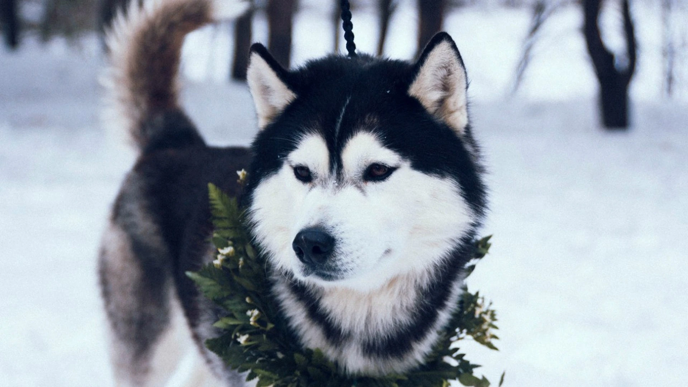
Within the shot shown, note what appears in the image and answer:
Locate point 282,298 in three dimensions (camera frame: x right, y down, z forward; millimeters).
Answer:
(-211, 361, 2088)

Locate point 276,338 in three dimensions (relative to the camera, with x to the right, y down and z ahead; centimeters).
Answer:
(-23, 48, 201)

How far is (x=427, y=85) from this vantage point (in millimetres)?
1936

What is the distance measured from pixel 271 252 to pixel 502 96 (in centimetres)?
1457

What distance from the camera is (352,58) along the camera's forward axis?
7.04 feet

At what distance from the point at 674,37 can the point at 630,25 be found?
10.4 meters

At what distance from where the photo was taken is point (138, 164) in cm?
285

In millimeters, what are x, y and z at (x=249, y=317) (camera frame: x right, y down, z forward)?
(-319, 416, 2037)

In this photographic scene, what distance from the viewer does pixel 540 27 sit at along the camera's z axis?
659 inches

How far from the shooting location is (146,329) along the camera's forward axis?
8.66 ft

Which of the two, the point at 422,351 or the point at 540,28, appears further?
the point at 540,28

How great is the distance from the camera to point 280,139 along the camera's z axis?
2.00 metres

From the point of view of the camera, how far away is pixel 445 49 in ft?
6.09

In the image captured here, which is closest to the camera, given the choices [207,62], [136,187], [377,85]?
[377,85]

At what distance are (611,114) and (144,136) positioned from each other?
8630 mm

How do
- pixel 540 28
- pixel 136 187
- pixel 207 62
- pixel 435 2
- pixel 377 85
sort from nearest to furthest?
pixel 377 85 → pixel 136 187 → pixel 435 2 → pixel 540 28 → pixel 207 62

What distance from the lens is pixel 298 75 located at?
205 centimetres

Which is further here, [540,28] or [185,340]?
[540,28]

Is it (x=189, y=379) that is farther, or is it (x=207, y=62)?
(x=207, y=62)

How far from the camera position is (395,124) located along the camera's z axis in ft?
6.19

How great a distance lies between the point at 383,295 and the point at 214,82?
13261 millimetres

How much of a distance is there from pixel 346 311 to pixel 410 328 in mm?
222

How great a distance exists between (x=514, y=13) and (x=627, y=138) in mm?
11012
